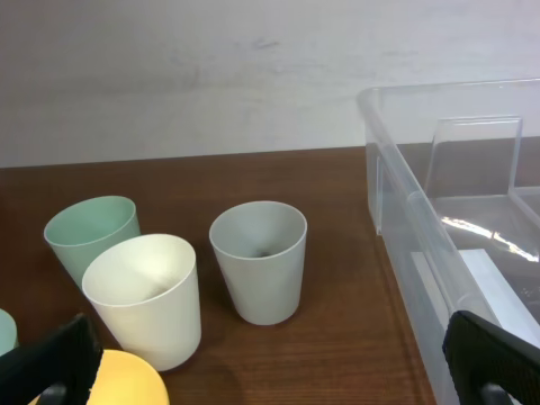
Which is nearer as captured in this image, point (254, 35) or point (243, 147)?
point (254, 35)

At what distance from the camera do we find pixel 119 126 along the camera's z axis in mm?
613

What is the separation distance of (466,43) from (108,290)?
0.567 metres

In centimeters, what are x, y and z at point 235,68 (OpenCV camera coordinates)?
(-5.2, -20.5, 55.9)

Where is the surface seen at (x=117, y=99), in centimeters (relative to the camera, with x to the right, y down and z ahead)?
(-24.5, -16.6, 58.9)

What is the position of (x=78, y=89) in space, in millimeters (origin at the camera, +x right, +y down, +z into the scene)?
(-305, -180, 583)

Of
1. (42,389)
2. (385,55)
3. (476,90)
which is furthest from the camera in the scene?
(385,55)

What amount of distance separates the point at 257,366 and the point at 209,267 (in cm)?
13.1

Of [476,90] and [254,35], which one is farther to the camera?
[254,35]

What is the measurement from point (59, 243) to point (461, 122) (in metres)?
0.432

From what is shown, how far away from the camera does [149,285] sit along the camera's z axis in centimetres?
30.5

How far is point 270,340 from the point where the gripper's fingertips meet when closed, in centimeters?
21.6

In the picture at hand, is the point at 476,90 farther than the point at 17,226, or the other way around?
the point at 17,226

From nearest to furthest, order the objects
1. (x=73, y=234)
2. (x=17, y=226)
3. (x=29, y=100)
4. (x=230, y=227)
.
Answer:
1. (x=230, y=227)
2. (x=73, y=234)
3. (x=17, y=226)
4. (x=29, y=100)

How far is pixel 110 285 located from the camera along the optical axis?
0.917ft

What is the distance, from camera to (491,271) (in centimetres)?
33.0

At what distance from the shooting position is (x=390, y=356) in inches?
10.78

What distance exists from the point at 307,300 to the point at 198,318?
0.333 ft

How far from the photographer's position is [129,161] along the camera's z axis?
645 mm

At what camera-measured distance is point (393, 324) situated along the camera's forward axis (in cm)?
29.9

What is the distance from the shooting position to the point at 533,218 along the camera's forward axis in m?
0.393

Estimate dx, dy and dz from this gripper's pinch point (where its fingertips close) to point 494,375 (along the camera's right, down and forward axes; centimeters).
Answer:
(4.7, 0.2, -2.0)

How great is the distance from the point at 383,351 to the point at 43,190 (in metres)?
0.550

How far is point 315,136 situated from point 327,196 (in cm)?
16.3

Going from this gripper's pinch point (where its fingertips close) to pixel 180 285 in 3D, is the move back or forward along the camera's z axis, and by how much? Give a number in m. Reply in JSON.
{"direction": "forward", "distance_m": 0.145}

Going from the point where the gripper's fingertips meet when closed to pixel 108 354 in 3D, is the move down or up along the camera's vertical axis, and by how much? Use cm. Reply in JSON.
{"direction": "down", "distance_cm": 6.6}

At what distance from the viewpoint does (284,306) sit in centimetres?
29.8
